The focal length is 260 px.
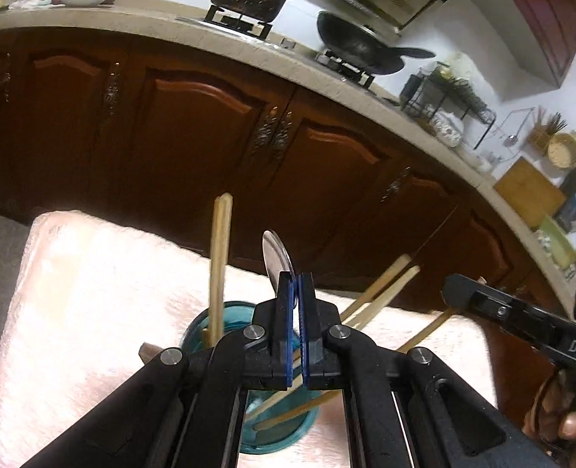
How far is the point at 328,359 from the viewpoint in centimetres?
7.7

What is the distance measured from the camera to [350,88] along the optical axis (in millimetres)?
530

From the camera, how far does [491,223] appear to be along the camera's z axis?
2.472 ft

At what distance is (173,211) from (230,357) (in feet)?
2.42

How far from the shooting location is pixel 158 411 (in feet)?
0.16

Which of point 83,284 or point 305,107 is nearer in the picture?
point 83,284

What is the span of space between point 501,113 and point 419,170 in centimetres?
113.8

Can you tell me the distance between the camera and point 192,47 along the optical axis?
424mm

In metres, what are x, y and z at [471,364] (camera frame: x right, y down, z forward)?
(0.389, 0.288, 0.415)

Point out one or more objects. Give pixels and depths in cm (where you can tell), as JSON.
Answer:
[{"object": "teal glass jar", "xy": [228, 318]}, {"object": "metal spoon", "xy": [276, 253]}, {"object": "stone counter", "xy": [168, 24], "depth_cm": 36.2}, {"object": "wok", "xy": [361, 45], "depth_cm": 60.8}, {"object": "fluffy pink cloth", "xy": [82, 303], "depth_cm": 22.3}]

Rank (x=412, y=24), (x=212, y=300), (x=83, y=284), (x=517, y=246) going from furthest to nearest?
(x=412, y=24) → (x=517, y=246) → (x=83, y=284) → (x=212, y=300)

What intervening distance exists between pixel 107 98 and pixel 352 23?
2.237 ft

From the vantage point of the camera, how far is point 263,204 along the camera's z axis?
0.77 metres

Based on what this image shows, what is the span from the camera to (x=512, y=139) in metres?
1.07

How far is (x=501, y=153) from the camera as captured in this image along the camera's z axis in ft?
3.76

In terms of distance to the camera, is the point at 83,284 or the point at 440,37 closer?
the point at 83,284

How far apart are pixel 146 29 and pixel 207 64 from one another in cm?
16.7

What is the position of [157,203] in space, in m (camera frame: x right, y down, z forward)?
(-0.379, -0.084, 0.699)
